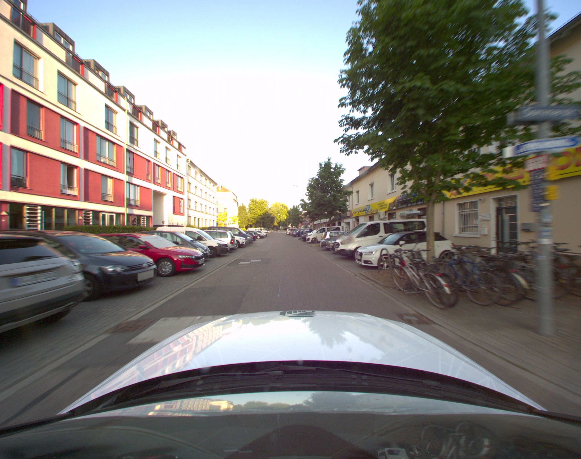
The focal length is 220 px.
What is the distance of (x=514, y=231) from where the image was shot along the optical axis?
9.14 metres

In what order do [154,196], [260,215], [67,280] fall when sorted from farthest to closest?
1. [260,215]
2. [154,196]
3. [67,280]

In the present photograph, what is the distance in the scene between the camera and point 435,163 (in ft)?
19.6

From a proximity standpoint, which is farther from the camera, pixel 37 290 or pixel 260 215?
pixel 260 215

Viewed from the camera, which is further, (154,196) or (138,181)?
(154,196)

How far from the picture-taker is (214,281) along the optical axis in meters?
6.96

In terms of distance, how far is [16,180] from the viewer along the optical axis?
1385 centimetres

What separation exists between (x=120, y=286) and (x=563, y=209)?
1360cm

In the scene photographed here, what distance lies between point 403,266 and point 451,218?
964cm

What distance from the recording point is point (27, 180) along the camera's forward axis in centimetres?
1452

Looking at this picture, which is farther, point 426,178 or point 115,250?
point 426,178

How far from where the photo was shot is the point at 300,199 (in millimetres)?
36006

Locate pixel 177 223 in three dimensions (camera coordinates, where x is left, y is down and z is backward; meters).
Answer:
(18.60, -0.71, -34.50)

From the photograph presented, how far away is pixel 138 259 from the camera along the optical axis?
5829 millimetres

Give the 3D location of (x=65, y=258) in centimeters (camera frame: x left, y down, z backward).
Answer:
(384, 50, -364)

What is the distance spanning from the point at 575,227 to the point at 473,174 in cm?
414

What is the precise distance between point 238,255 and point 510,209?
1442 centimetres

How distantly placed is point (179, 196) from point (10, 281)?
3619 cm

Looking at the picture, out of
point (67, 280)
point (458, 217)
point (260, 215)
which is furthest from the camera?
point (260, 215)

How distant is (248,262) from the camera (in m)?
11.4

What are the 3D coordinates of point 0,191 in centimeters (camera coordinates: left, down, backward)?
(1760, -218, -1299)

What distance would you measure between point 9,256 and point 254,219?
169ft

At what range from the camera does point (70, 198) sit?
17.3 metres
